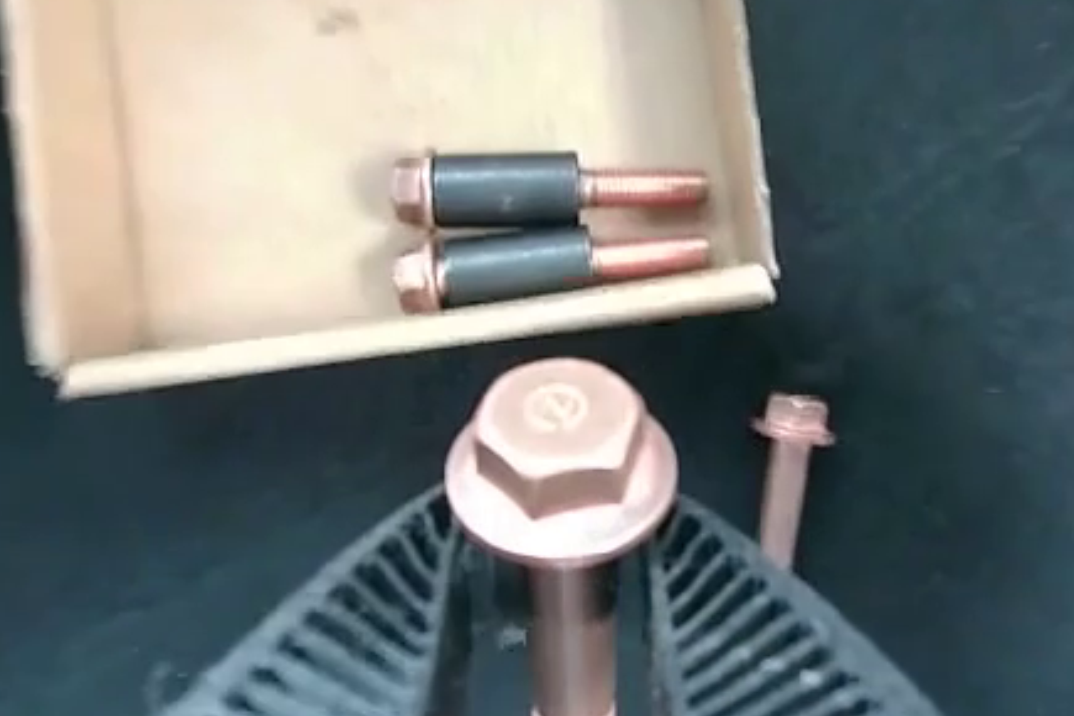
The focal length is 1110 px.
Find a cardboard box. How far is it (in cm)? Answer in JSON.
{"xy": [255, 3], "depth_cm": 29.2}
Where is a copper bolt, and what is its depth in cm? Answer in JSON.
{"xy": [564, 465], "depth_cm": 11.1}
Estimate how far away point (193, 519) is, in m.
0.284
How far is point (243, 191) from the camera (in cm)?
28.9
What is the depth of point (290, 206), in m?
0.288
